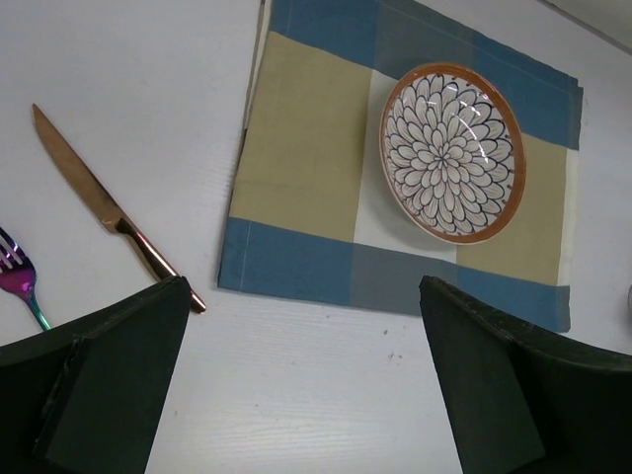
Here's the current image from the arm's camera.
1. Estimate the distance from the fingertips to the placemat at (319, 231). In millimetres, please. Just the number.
242
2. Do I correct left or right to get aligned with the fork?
left
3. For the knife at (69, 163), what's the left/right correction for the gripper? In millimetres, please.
left 197
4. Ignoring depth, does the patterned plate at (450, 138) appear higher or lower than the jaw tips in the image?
higher
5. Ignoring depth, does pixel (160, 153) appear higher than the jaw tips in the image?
yes
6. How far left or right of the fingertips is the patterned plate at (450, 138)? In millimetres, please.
right 164
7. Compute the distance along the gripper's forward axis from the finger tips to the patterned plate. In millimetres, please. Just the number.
301
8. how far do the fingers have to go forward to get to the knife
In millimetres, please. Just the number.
166
